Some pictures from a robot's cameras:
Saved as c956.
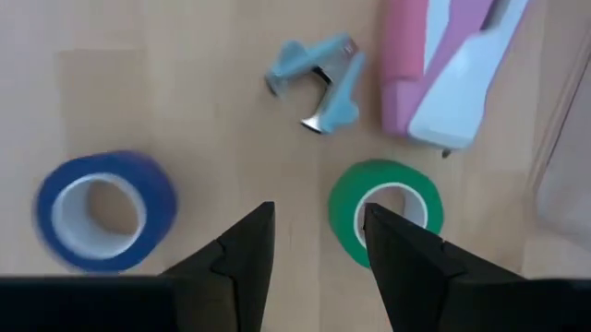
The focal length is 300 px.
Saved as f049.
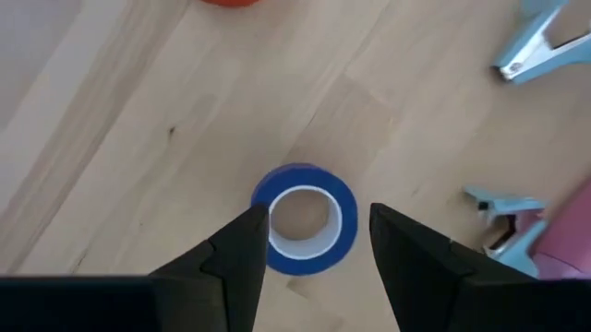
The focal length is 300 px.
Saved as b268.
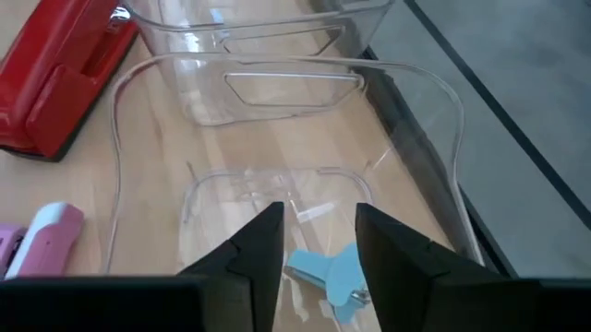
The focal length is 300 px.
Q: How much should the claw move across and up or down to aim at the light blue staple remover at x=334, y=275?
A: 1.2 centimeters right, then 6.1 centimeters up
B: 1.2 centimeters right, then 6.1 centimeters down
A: B
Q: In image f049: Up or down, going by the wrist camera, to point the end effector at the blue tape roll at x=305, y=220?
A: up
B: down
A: B
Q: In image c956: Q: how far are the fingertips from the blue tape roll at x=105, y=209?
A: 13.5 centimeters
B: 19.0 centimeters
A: A
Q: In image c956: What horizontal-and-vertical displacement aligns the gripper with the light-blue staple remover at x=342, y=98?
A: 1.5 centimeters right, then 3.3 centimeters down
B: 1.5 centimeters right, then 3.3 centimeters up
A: B
